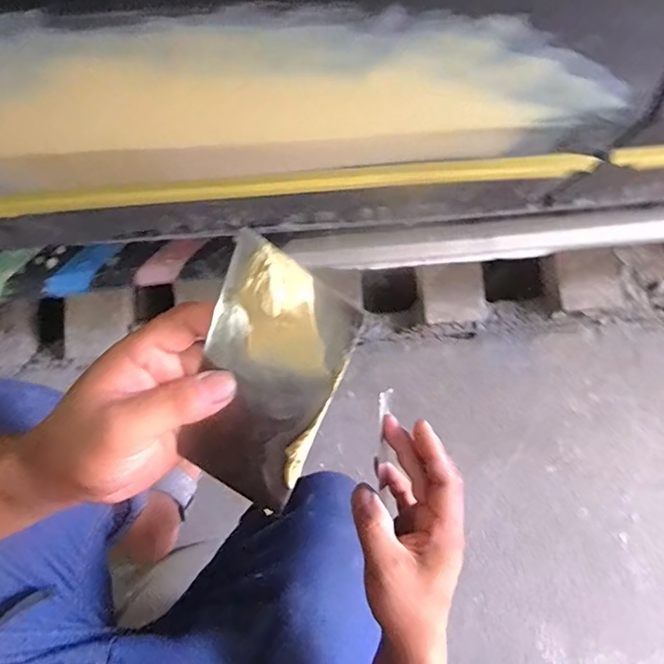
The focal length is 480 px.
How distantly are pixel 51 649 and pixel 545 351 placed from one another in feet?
2.422

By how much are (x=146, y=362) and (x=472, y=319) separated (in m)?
0.656

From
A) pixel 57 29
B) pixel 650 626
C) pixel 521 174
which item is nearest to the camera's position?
pixel 57 29

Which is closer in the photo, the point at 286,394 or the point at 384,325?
the point at 286,394

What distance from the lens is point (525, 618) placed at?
725 mm

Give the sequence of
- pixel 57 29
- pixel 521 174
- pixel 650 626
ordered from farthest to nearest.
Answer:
pixel 650 626, pixel 521 174, pixel 57 29

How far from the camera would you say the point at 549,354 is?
2.598 ft

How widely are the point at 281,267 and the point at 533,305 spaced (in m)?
0.703

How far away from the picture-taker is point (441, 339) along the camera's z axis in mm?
809

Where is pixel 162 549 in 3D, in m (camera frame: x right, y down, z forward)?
(-0.243, 0.311, 0.695)

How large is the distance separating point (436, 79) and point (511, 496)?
66.0cm

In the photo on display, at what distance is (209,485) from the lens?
0.824 meters

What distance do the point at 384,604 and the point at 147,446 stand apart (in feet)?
0.636

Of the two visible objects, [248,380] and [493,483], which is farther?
[493,483]

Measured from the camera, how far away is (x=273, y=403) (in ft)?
0.820

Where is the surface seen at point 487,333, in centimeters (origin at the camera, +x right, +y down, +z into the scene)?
(25.9, 0.2, 80.4)

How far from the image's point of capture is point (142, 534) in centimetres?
65.2

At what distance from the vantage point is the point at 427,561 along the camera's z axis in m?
0.314

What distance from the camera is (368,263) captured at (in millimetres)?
550

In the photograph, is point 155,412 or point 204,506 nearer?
point 155,412

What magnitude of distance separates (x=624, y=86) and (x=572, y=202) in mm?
174

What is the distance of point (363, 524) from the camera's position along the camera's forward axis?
1.063 feet

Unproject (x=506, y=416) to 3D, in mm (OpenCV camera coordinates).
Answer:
(279, 135, 773)
